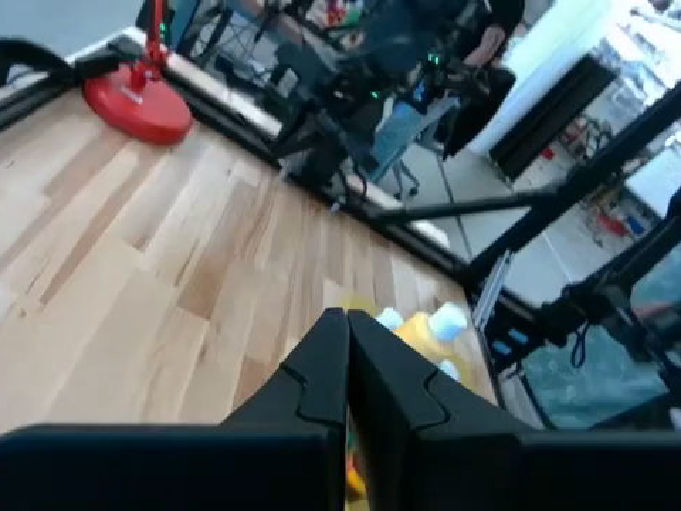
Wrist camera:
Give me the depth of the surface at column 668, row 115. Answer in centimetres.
70.9 cm.
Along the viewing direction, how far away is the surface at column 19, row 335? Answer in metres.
Depth: 0.330 m.
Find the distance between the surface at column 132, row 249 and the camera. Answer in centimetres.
The camera is 45.9 cm from the surface at column 132, row 249.
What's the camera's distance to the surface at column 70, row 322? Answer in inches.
The depth is 14.3 in.
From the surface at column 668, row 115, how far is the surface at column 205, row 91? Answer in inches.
My estimate is 28.5 in.
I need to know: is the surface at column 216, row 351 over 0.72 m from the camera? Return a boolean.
False
